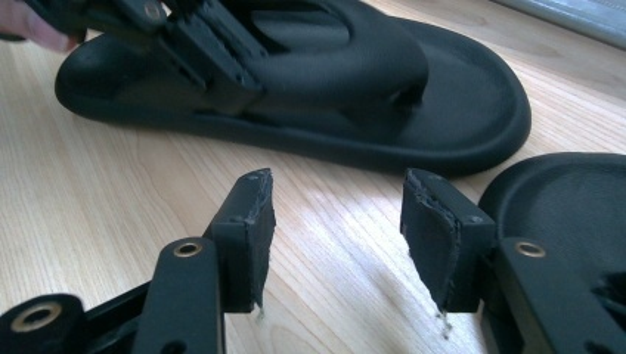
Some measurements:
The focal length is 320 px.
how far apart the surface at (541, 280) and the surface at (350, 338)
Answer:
The actual distance between the surface at (541, 280) and the surface at (350, 338) is close to 3.5 in.
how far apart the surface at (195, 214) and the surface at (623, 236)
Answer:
The actual distance between the surface at (195, 214) and the surface at (623, 236) is close to 7.4 in.
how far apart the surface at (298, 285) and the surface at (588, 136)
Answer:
The actual distance between the surface at (298, 285) and the surface at (588, 136) is close to 6.5 in.
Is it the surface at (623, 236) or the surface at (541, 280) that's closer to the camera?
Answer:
Between the surface at (541, 280) and the surface at (623, 236), the nearer to the camera turns out to be the surface at (541, 280).
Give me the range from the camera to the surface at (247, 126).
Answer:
Looking through the camera, the surface at (247, 126) is about 6.8 in away.
